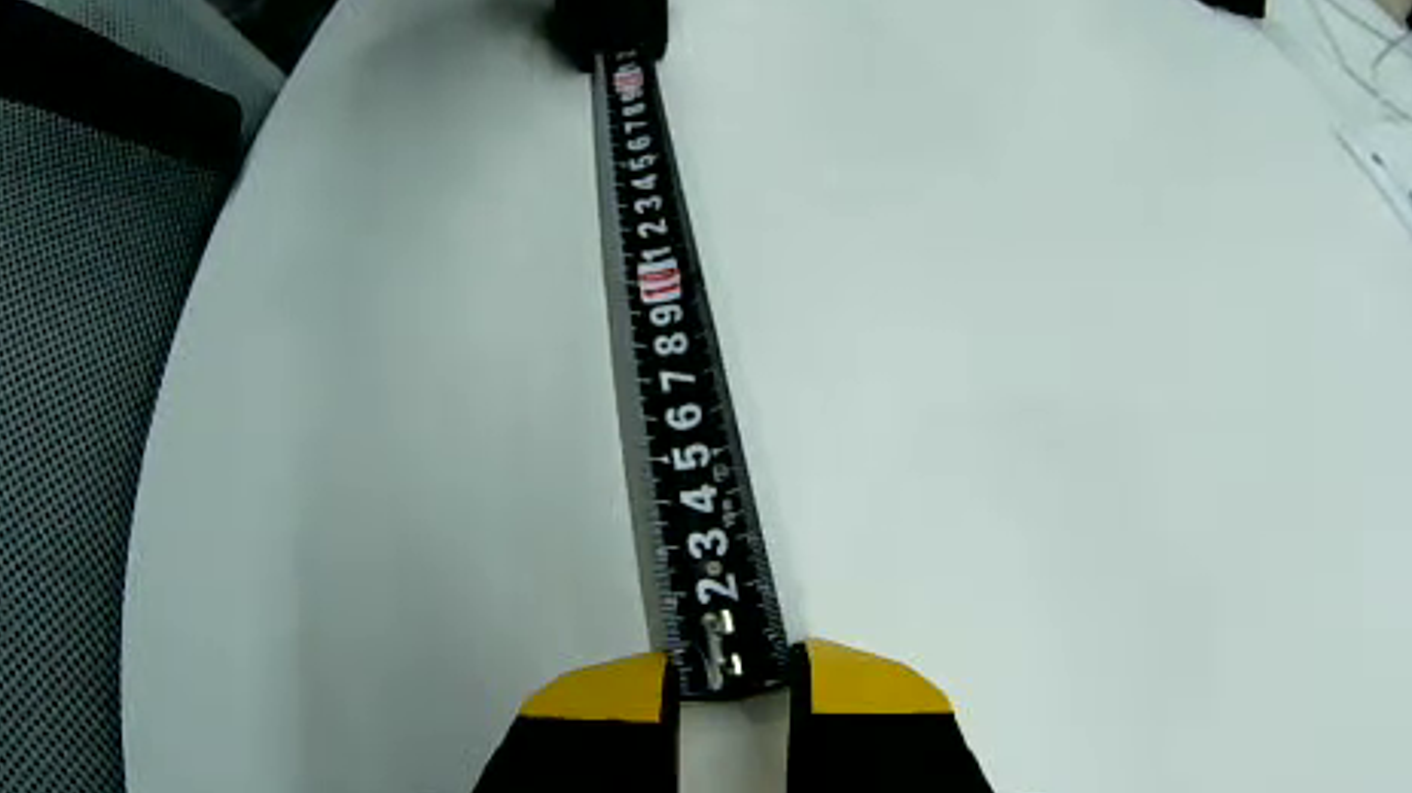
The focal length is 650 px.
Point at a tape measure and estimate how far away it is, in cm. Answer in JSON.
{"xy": [699, 523], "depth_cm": 13.3}
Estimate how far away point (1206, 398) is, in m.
0.149
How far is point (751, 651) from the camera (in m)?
0.115
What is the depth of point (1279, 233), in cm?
18.2
